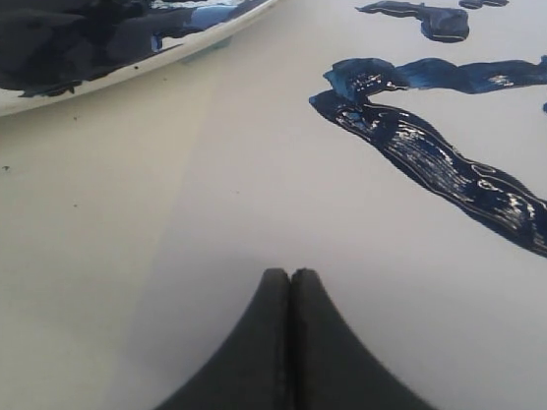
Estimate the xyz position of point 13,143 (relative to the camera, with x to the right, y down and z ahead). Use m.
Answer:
(-0.084, -0.020, 0.158)

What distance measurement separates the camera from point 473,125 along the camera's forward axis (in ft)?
0.565

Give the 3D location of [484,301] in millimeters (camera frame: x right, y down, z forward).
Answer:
(57, 26, 132)

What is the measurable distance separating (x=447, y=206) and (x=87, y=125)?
121mm

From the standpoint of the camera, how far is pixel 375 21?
0.211m

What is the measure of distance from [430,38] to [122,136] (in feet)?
0.440

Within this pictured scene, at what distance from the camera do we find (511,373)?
12.1cm

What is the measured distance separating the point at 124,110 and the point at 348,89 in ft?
0.270

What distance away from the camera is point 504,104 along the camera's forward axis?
0.590 feet

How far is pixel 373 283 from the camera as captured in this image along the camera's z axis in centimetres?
13.3

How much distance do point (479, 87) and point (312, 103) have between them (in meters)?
0.067

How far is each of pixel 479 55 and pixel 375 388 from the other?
170mm

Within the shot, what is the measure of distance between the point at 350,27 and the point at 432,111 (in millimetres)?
59

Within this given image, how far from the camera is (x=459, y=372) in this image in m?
0.120

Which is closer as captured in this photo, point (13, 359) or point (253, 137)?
point (13, 359)

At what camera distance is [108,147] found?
0.521 feet

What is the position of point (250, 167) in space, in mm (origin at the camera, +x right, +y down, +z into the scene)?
(-7, -12, 156)

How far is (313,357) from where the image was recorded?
8.0 centimetres

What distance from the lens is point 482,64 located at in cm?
19.5

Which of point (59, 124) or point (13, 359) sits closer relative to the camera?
point (13, 359)
